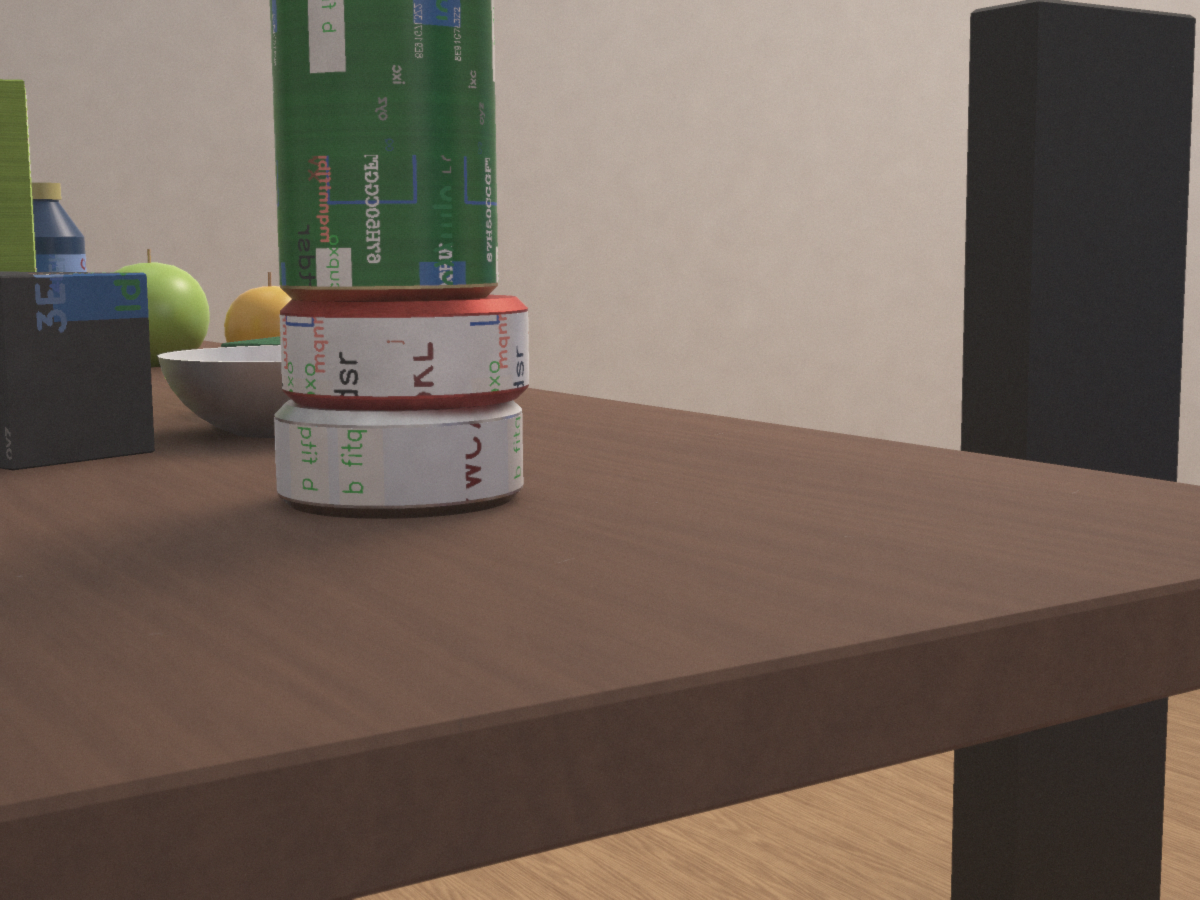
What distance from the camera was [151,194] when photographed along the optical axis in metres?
4.717

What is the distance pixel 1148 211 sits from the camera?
1.620 metres

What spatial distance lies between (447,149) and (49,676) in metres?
0.236

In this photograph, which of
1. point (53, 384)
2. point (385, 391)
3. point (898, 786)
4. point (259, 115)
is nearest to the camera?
point (385, 391)

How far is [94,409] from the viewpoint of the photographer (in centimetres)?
64.8

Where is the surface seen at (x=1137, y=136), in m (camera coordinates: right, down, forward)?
(0.553, -0.323, 1.598)

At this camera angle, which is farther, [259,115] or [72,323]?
[259,115]

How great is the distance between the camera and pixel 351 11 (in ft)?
1.590

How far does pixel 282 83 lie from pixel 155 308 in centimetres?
65.4

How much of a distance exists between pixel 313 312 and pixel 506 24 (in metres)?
3.962

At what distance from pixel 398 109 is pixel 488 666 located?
0.227 meters

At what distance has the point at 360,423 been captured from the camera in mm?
497

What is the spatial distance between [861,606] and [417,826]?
0.450 ft

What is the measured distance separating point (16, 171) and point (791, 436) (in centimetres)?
42.5

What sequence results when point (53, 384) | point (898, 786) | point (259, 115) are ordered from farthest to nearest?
point (259, 115) > point (898, 786) > point (53, 384)

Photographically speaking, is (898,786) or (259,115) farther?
(259,115)

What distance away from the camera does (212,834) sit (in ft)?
0.868

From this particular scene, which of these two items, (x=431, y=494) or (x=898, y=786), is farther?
(x=898, y=786)

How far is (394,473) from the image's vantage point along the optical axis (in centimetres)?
49.8

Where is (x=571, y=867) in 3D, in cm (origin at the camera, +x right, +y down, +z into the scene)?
(-3.8, 55.8, 207.7)

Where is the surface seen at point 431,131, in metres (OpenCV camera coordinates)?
(-0.054, -0.101, 0.494)

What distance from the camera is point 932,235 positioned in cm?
401.0

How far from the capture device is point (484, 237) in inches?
20.28
